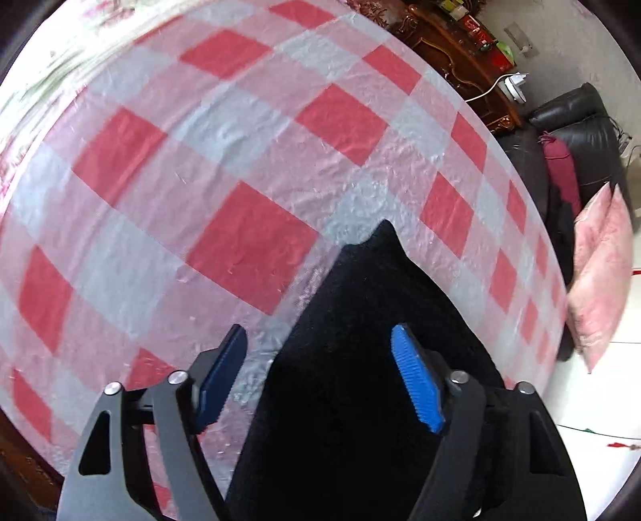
Is the distance from the camera to the point at (502, 186) smaller than the distance from the camera to the point at (113, 273)?
Answer: no
How far does the camera sit from the point at (334, 298)? Measure in centimetres. Round it.
Answer: 15
What is the distance between the camera and the point at (172, 301)? Measure in centimetres. Round it.
Answer: 12
Now determine: the point at (525, 235) or the point at (277, 247), which is farther from the camera?
Answer: point at (525, 235)
Work out how far the point at (383, 342) is from the camera's viewpoint. Measure in centimetres. Round it.
Answer: 15
